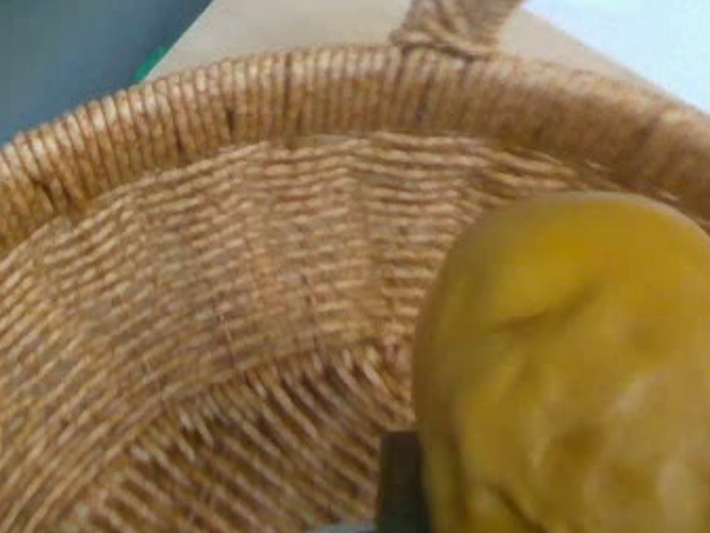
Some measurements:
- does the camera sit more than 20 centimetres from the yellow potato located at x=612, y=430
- No
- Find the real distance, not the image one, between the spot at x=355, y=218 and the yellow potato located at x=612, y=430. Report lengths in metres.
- Somewhere around 0.161 metres.
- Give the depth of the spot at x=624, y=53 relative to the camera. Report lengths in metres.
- 0.344 metres from the camera.
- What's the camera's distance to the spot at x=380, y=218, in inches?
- Maybe 11.6 inches.
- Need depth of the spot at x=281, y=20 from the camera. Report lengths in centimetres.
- Roughly 34.8 centimetres from the viewpoint.
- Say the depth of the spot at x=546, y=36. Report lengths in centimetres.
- 34.5 centimetres, roughly.
